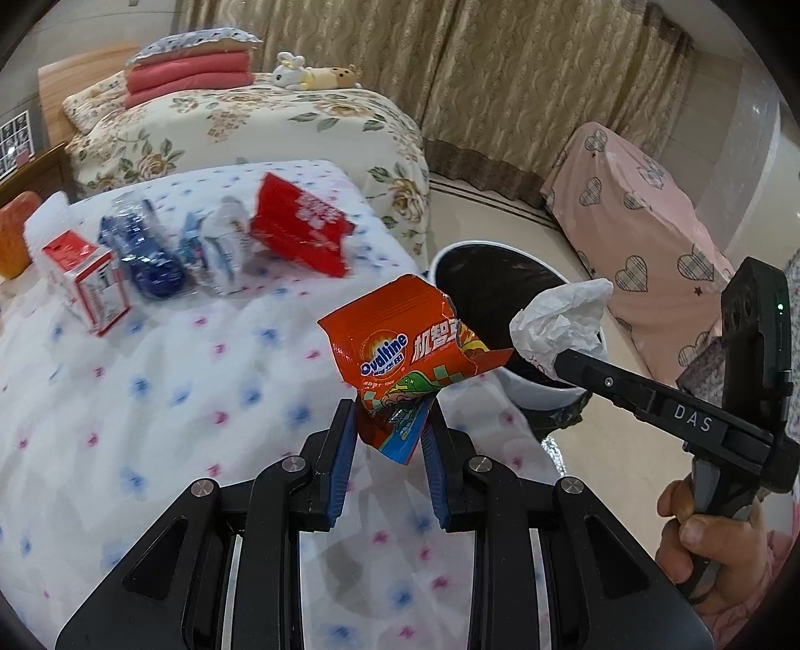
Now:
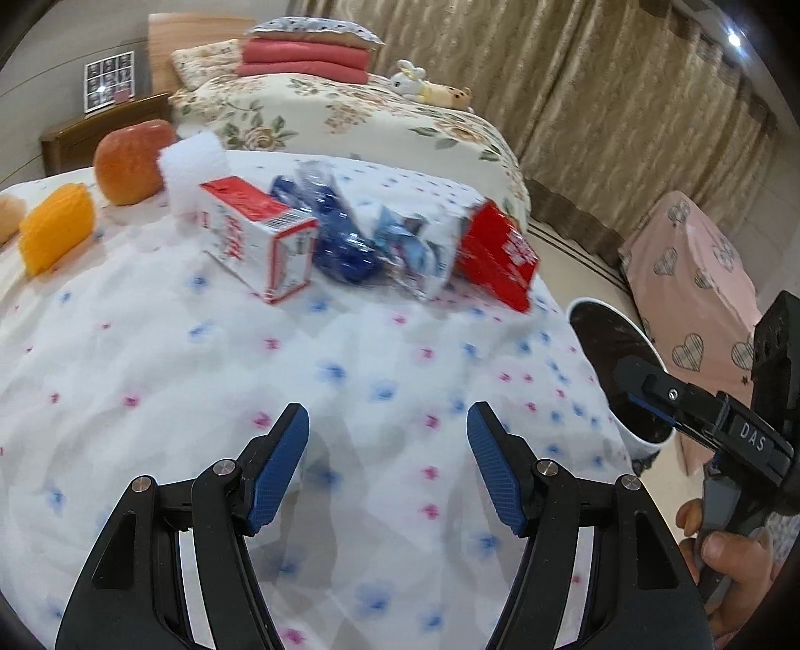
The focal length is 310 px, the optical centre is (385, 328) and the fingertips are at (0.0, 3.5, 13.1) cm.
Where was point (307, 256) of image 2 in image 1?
[115, 285]
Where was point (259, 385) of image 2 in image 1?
[90, 411]
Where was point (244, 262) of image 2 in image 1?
[78, 305]
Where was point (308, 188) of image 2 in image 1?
[121, 221]
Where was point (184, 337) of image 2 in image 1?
[46, 383]
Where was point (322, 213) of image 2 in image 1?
[129, 241]
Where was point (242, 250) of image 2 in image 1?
[72, 296]
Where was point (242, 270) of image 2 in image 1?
[80, 313]
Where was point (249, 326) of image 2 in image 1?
[84, 361]
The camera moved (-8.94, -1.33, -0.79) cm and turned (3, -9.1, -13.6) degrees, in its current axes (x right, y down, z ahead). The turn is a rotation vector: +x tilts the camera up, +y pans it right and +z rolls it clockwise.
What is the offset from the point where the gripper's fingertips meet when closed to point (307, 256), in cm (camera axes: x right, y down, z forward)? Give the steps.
Same point in image 1: (115, 285)
Lens distortion: too large to triangulate
Depth ≈ 16.9 cm
Right of the camera ≈ -4.5 cm
Down from the camera ≈ -4.1 cm
From the fingertips = (right, down, depth) − fingertips = (-4.5, -4.1, 16.9) − (0.0, 3.5, 13.1) = (-4.5, -7.6, 3.8) cm
If I closed now, would that point be between the fingertips? no
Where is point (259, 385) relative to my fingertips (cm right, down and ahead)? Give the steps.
Same point in image 1: (90, 411)
Lens distortion: too large to triangulate
Depth ≈ 13.5 cm
Right of the camera ≈ -5.9 cm
Down from the camera ≈ 2.7 cm
From the fingertips = (right, down, depth) − fingertips = (-5.9, 2.7, 13.5) − (0.0, 3.5, 13.1) = (-5.9, -0.8, 0.4) cm
If I closed now, would that point be between the fingertips? no
